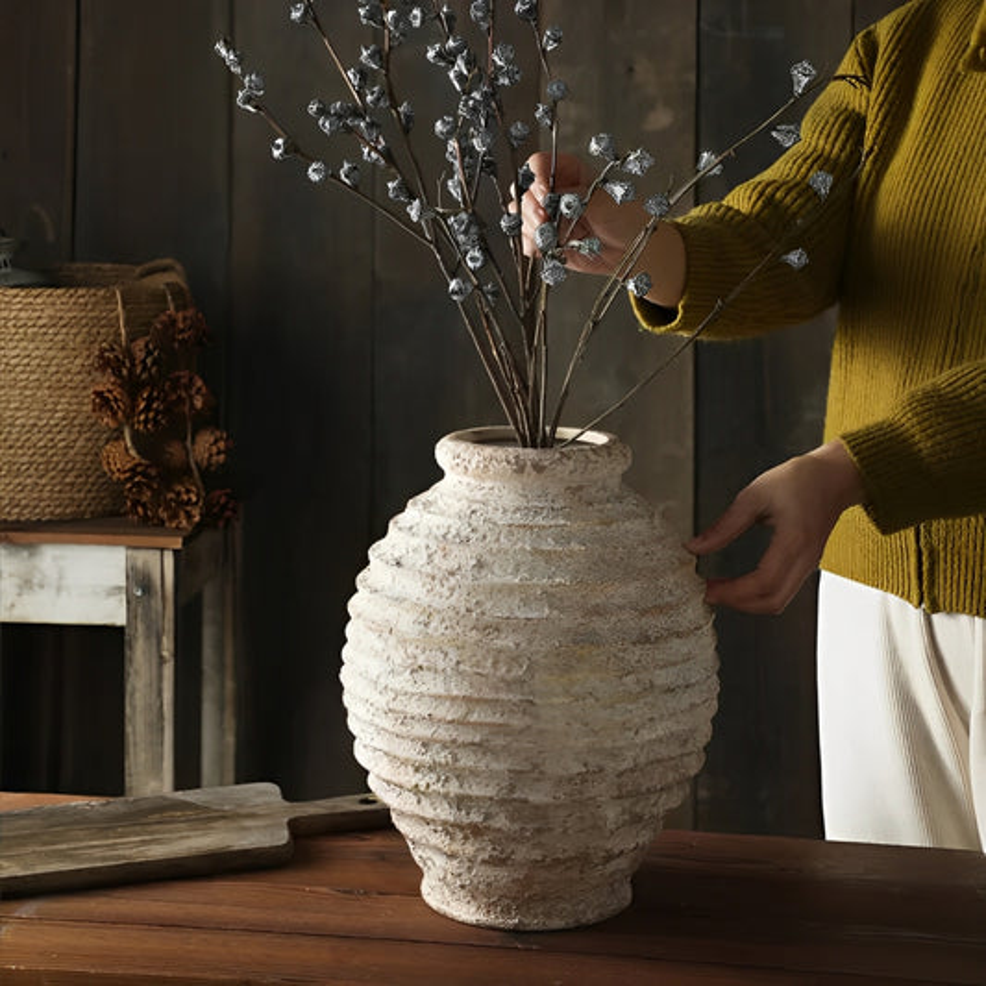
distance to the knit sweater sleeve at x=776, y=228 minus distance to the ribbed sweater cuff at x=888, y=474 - 0.32 m.
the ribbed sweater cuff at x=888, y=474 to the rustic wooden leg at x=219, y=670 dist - 1.35 m.
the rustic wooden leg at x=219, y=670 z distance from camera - 3.12 m.
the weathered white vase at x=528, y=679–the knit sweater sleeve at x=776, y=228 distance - 0.75 m.
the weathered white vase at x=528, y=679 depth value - 1.72 m.
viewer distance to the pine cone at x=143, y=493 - 2.88 m.
